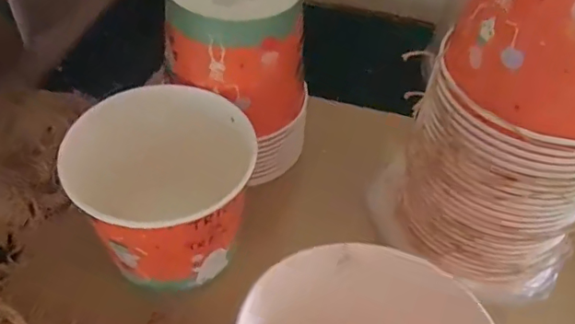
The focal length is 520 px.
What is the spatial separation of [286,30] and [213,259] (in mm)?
220

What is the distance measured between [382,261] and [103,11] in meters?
0.63

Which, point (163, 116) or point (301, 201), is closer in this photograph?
point (163, 116)

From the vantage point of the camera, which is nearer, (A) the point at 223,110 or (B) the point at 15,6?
(A) the point at 223,110

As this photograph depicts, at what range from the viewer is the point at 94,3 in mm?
793

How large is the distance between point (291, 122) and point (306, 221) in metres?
0.14

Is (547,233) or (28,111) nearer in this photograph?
(547,233)

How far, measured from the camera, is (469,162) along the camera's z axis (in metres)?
0.41

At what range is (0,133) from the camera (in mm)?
558

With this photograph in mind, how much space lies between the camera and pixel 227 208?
439mm

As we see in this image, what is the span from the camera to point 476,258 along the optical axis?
467 mm

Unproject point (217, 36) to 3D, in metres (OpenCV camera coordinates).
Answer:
(-0.062, -0.112, 0.463)

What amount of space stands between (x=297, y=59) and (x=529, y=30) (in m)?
0.23

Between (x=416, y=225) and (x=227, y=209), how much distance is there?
18.6 cm

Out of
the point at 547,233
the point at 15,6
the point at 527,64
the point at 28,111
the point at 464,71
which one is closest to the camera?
the point at 527,64

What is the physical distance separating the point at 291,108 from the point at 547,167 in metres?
0.26

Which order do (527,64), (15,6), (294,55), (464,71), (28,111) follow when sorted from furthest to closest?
(15,6)
(28,111)
(294,55)
(464,71)
(527,64)

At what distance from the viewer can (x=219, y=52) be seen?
1.550ft

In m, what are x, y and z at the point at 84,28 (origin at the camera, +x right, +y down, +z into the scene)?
(-0.313, -0.205, 0.804)

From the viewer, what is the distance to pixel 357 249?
386 mm

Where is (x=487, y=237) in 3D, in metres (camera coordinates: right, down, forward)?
(0.172, 0.064, 0.446)

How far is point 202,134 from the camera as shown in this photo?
0.48 metres

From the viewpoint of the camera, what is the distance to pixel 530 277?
50.3 centimetres
